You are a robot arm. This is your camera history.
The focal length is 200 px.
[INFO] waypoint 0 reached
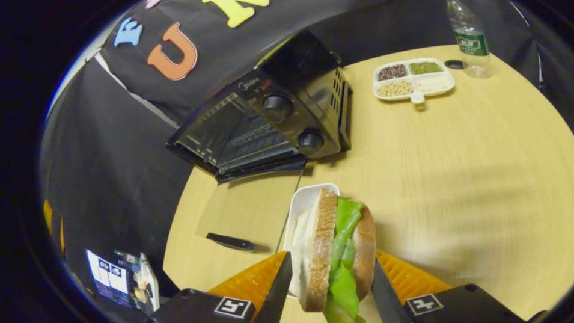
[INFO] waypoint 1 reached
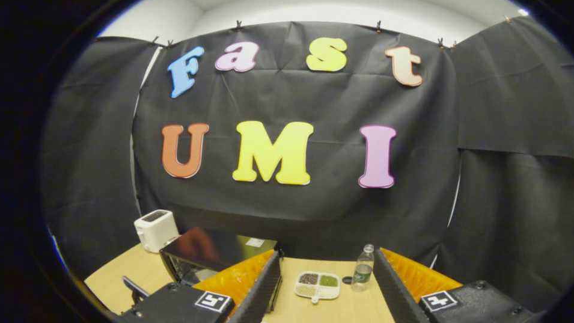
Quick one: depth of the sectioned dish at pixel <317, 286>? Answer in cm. 50.4 centimetres
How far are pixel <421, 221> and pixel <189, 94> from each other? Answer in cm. 134.3 centimetres
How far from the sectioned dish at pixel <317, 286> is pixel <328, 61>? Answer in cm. 101.7 centimetres
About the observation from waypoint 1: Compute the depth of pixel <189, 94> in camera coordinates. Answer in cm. 86.3 centimetres
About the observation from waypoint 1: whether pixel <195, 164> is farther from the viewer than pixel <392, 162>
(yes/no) yes
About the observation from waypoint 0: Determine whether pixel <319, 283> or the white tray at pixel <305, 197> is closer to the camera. pixel <319, 283>
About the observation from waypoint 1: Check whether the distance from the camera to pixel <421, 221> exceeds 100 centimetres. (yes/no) no
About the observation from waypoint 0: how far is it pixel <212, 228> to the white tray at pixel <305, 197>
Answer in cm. 30.0 centimetres
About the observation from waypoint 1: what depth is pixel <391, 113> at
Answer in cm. 70.3 centimetres
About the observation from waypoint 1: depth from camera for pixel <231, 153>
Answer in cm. 83.1 centimetres
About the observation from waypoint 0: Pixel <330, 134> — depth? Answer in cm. 24.0 centimetres
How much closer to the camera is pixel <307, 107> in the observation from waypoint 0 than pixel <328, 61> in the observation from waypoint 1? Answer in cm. 53.8 centimetres
